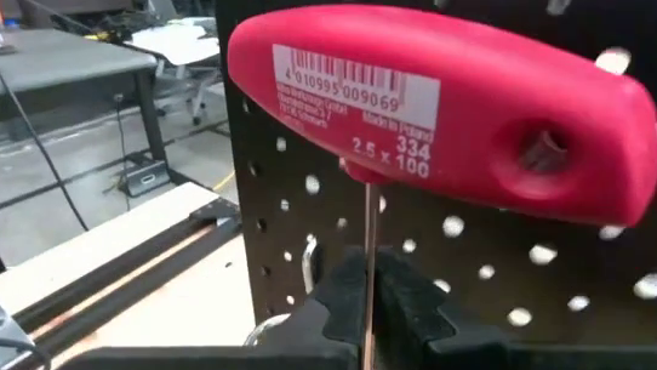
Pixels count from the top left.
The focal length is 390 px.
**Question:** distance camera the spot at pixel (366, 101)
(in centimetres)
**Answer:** The estimated depth of the spot at pixel (366, 101) from the camera is 7.2 cm.

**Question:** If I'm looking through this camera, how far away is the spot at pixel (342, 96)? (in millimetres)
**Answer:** The spot at pixel (342, 96) has a depth from the camera of 74 mm.

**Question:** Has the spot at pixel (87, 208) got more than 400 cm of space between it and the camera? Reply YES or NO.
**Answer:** NO

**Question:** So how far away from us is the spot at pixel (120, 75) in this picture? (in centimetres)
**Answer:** Along the camera's viewing axis, the spot at pixel (120, 75) is 72.3 cm out.

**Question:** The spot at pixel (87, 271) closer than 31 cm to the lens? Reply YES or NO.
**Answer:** NO

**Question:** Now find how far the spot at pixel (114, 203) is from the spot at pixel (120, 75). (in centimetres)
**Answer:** As the crow flies, the spot at pixel (120, 75) to the spot at pixel (114, 203) is 162.2 cm.

